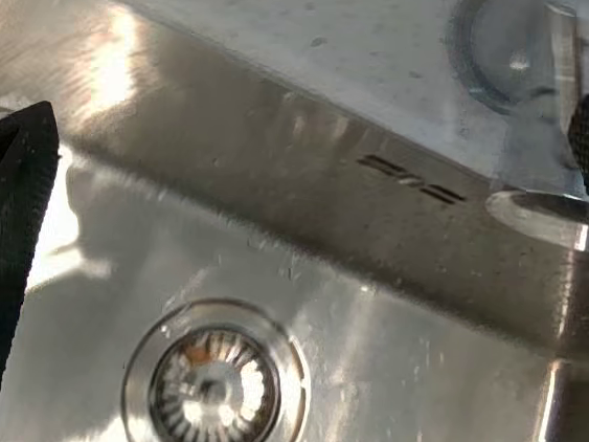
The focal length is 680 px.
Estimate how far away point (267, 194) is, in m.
0.38
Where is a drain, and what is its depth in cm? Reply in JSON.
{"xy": [213, 384], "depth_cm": 42.8}
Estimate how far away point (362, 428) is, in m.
0.45
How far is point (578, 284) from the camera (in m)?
0.36
